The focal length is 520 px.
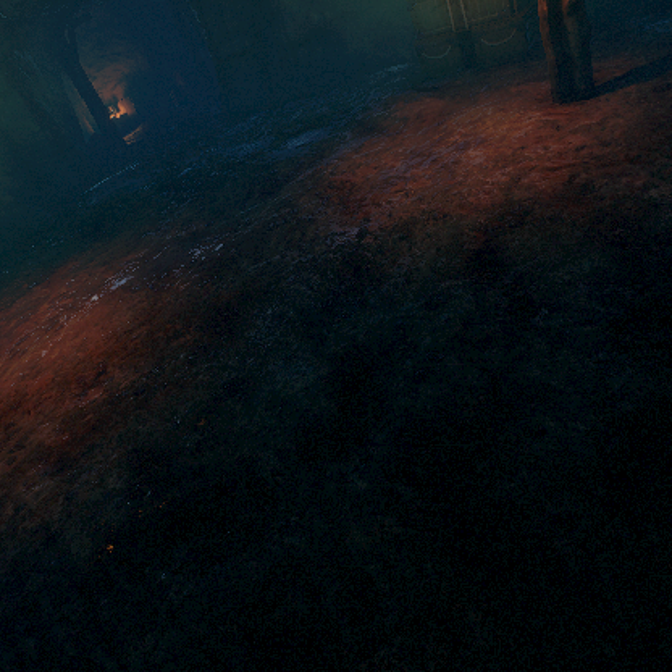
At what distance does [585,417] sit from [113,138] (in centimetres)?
1875

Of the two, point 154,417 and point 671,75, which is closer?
point 154,417

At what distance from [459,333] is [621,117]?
169 inches

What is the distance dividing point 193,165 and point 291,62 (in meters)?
4.52

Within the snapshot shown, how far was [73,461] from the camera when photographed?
4.82 m

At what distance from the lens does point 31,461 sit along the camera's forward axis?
5.04 m

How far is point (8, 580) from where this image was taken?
3.89m

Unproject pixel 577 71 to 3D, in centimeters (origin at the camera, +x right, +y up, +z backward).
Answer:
(339, 372, -693)

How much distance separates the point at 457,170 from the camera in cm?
671

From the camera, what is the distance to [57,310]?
7.59 m

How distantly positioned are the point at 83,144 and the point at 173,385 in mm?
15042

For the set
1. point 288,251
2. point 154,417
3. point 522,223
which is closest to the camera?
point 154,417

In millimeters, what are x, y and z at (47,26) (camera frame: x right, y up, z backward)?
(-8729, 9365, -14180)

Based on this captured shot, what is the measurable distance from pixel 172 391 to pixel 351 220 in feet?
10.1

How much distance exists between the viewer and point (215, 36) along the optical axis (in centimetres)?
1281

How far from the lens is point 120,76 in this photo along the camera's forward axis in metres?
20.8

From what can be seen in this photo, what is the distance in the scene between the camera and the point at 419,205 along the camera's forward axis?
6237mm

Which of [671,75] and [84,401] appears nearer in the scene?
[84,401]

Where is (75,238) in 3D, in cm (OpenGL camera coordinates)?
(-551, 210, -1052)

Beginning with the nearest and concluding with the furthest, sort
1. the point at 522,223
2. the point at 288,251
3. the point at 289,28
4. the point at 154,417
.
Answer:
the point at 154,417
the point at 522,223
the point at 288,251
the point at 289,28

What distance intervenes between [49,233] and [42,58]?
285 inches

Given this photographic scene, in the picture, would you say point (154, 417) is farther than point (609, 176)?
No

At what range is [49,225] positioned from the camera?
1218 cm
